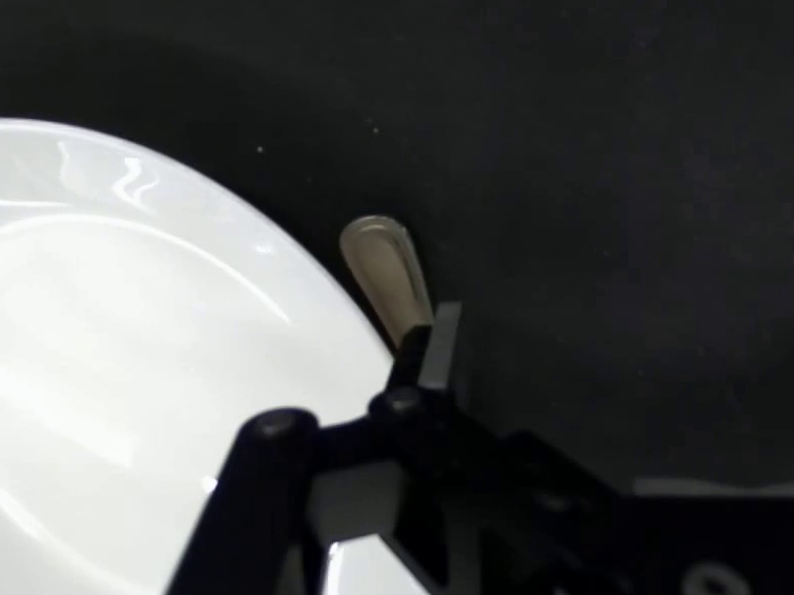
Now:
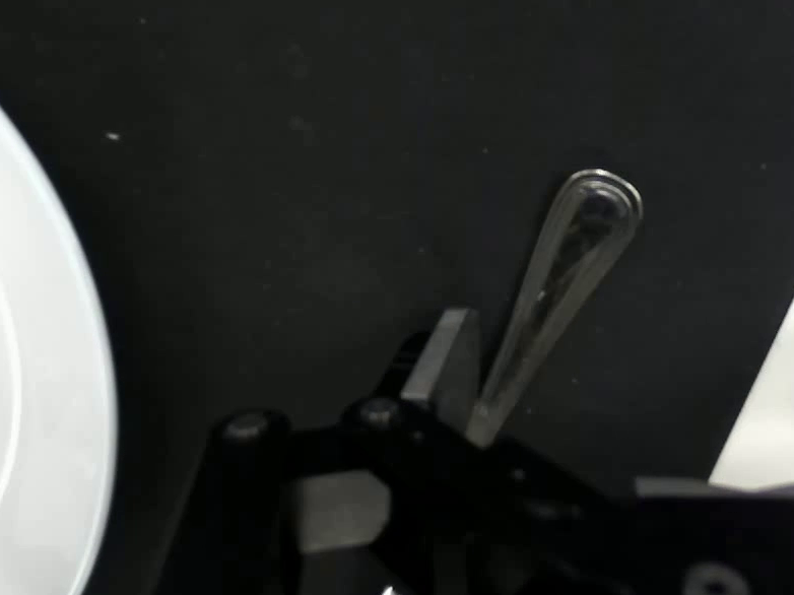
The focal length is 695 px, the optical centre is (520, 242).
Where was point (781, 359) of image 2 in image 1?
out of view
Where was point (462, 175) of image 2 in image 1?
[589, 273]
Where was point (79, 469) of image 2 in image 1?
hidden
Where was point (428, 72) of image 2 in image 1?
[548, 190]
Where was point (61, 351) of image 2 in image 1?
hidden
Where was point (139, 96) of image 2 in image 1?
[318, 236]
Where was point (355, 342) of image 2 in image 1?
[516, 410]
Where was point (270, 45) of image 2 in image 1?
[411, 184]
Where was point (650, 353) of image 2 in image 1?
[782, 410]
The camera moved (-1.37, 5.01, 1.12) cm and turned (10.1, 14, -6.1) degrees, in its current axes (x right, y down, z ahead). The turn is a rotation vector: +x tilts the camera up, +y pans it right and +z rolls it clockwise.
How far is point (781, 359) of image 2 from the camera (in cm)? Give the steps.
In image 1: out of view, so can't triangulate
Depth by eye ~ 16.0 cm
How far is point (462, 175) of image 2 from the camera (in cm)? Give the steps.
In image 1: (589, 273)
Lens distortion: small
With the camera's turn undone = (589, 273) rotated by (-10.1, -14, 6.1) degrees = (407, 397)
Shift in y = 397 - 175 = 222 px
Pixels from centre = 397 - 242 = 155 px
Depth = (focal length * move down - pixels from centre * move ahead) / shift = (695 * 5.01 - 155 * 1.12) / 222 = (3481.95 - 173.6) / 222 = 3308.35 / 222 = 14.9 cm
